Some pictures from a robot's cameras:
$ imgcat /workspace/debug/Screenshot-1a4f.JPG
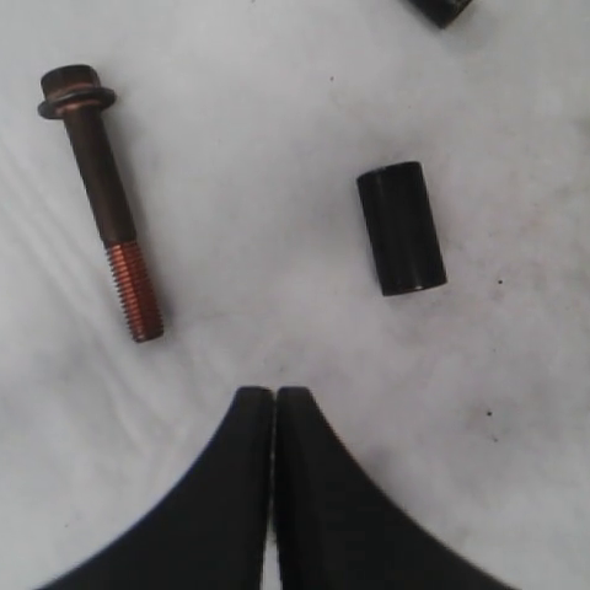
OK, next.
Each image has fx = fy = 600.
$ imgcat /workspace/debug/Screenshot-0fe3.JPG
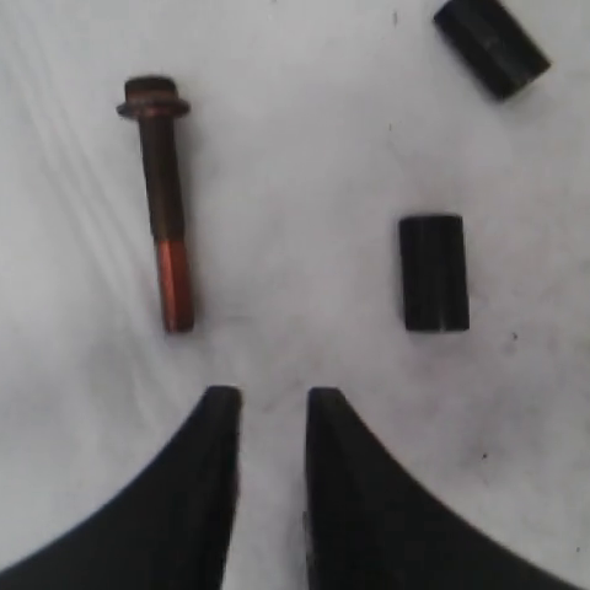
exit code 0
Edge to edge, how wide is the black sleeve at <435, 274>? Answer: Approx. 17 mm
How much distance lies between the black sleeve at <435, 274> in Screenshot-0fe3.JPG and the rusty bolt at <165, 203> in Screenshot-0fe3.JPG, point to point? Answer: Approx. 78 mm
